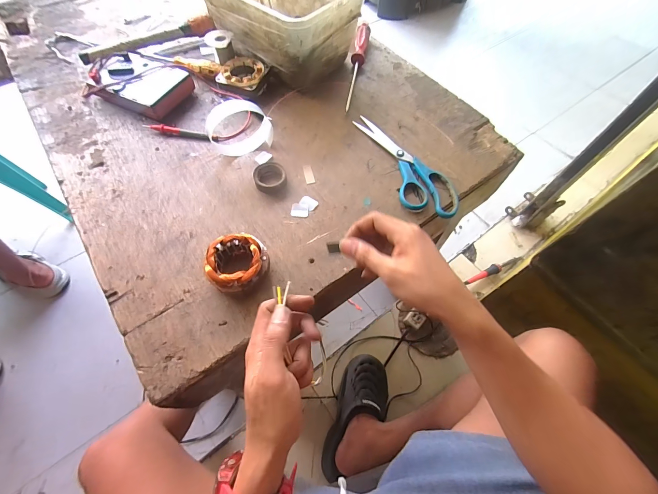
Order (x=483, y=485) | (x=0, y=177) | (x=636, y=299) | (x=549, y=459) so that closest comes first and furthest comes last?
1. (x=549, y=459)
2. (x=483, y=485)
3. (x=636, y=299)
4. (x=0, y=177)

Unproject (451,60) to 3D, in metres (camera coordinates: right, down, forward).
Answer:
(0.850, -1.288, 2.089)

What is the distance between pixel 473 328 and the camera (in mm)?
275

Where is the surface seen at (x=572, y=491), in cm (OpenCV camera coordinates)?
(22.0, 22.0, 27.2)

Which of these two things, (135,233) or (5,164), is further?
(5,164)

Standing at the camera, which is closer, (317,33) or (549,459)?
(549,459)

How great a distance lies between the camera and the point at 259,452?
245mm

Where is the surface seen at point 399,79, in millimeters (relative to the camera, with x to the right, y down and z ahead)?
(138, -325, 589)

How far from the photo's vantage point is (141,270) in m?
0.387

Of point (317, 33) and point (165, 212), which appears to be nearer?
point (165, 212)

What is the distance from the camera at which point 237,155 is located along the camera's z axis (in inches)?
18.99

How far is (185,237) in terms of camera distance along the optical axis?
0.411m

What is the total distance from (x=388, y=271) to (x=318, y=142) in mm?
297

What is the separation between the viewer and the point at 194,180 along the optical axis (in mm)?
458

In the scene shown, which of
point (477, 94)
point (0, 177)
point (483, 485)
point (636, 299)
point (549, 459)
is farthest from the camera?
point (477, 94)

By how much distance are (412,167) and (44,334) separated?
124.8 centimetres

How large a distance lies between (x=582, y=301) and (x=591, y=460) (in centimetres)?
34.7

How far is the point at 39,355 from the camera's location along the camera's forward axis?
963 millimetres

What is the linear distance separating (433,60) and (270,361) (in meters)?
2.431

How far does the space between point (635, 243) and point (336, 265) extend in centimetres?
41.3

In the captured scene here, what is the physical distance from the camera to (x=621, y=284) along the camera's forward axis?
456 millimetres

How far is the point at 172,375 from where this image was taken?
12.96 inches

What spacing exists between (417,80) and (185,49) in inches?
18.50
